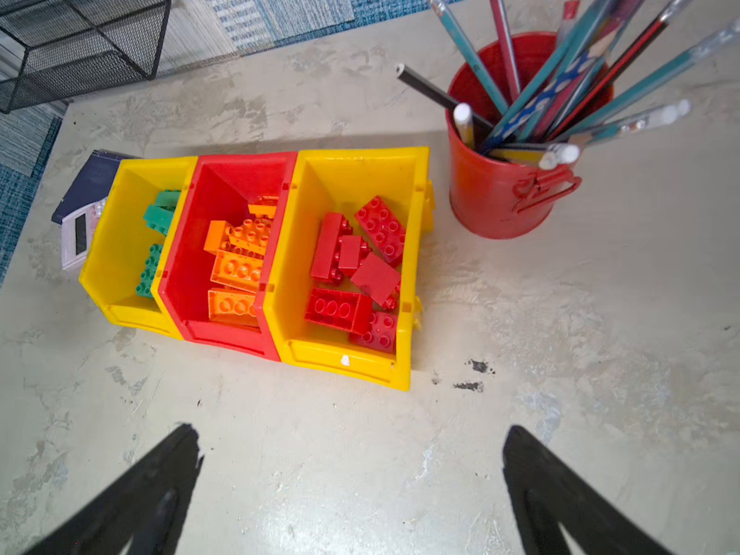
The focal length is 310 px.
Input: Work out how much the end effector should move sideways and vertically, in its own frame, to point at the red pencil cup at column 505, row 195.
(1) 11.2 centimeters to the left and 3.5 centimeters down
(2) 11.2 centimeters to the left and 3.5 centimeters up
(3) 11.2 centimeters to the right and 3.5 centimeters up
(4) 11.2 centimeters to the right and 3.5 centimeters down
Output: (3) 11.2 centimeters to the right and 3.5 centimeters up
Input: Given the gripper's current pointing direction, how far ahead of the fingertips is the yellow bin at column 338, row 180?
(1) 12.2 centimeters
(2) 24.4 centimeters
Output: (2) 24.4 centimeters
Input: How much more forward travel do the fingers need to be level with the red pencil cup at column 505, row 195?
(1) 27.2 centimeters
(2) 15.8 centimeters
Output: (2) 15.8 centimeters
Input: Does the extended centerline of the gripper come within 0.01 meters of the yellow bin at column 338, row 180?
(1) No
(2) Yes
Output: (1) No
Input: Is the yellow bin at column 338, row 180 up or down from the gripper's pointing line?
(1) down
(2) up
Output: (2) up
